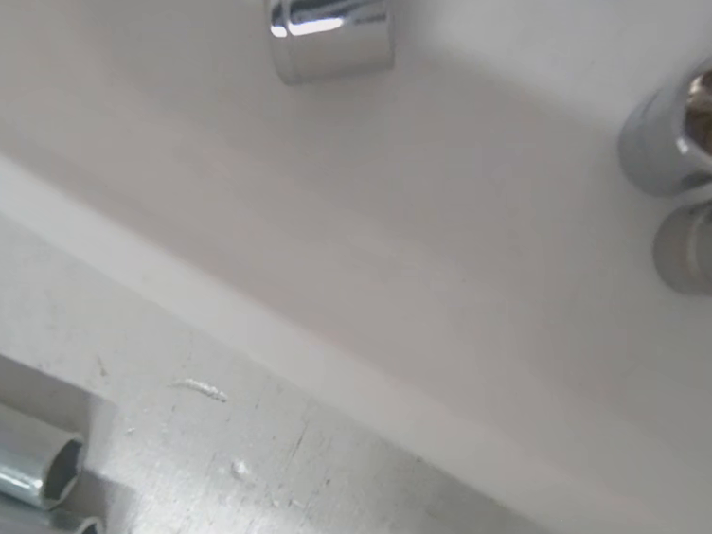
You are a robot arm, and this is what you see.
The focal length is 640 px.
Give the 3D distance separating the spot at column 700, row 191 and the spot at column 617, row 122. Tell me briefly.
Roughly 0.02 meters in a straight line.
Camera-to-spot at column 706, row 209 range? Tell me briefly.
Roughly 0.12 meters from the viewpoint.
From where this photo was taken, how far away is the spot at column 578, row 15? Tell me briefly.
Estimated at 0.13 meters.
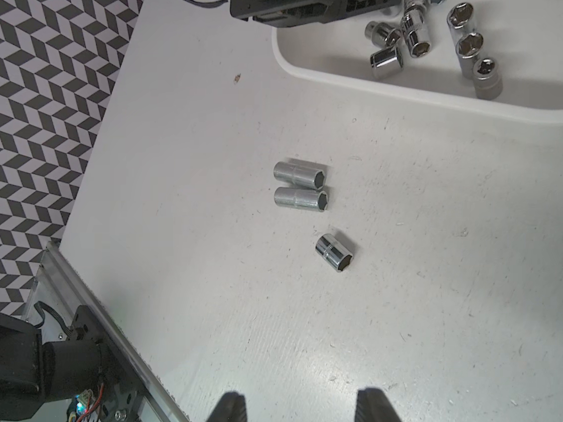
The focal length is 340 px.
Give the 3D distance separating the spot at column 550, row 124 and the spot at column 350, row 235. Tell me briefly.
Roughly 0.13 meters in a straight line.
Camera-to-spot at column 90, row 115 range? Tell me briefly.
Roughly 0.59 meters from the viewpoint.
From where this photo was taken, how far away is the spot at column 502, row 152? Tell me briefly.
Estimated at 0.21 meters.
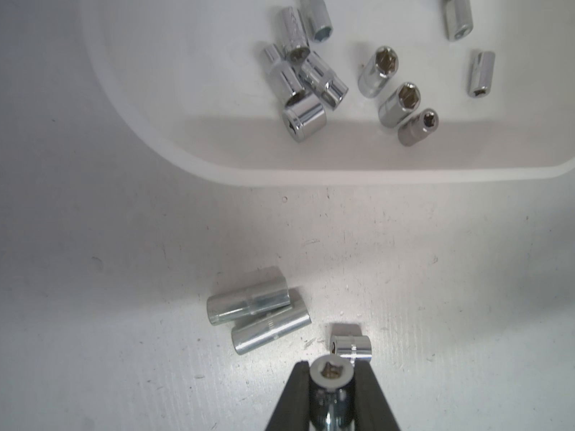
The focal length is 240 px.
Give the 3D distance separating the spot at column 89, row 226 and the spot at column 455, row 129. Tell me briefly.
Roughly 0.25 meters in a straight line.
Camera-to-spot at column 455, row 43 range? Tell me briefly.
Roughly 0.18 meters from the viewpoint.
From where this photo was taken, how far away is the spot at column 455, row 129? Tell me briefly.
Estimated at 0.18 meters.
